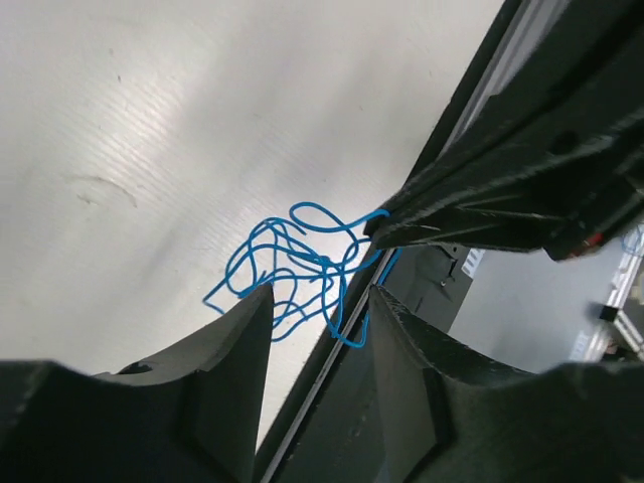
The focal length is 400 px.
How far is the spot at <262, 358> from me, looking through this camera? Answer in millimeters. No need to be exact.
123 mm.
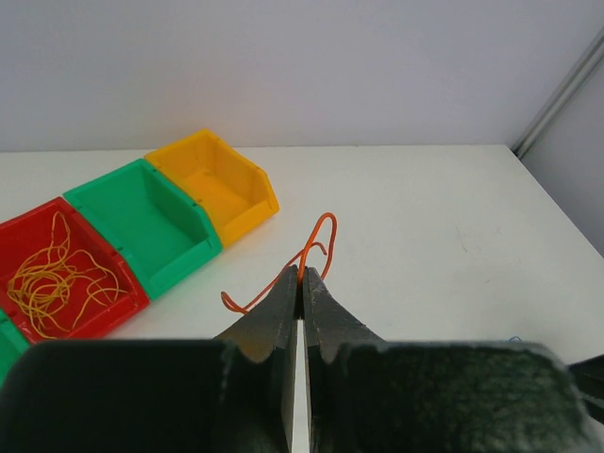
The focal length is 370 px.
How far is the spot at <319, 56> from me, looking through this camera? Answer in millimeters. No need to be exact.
610 mm.
